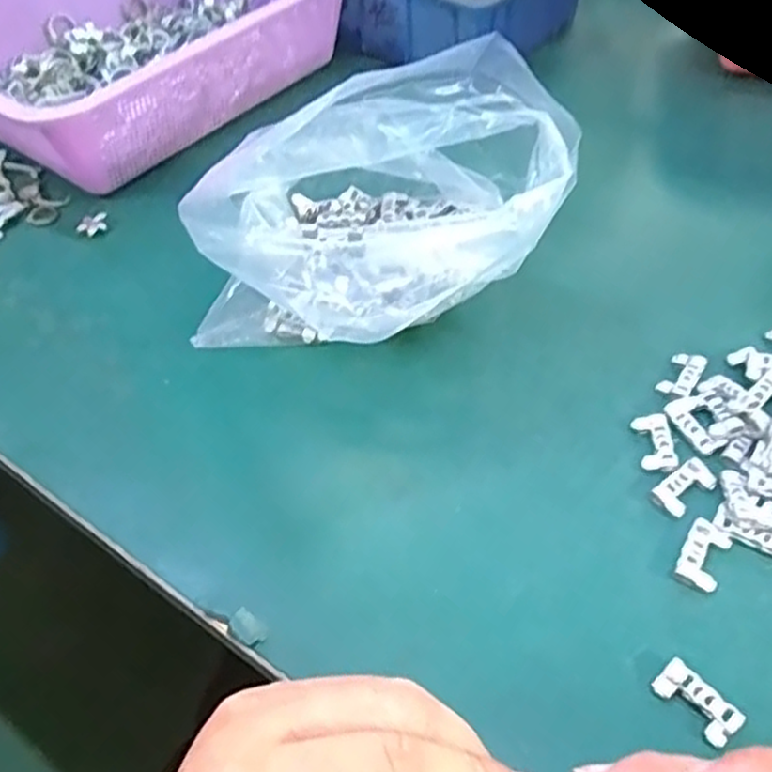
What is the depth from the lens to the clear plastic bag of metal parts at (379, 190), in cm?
39.1
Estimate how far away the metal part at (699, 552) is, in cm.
31.2
